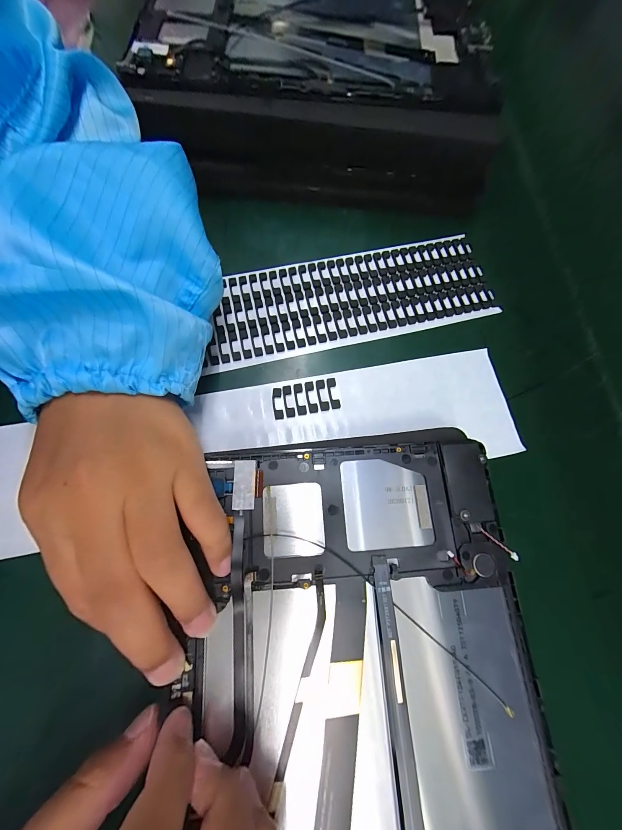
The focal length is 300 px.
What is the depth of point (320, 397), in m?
0.183
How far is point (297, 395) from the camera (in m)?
0.181
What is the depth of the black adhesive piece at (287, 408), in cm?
18.3
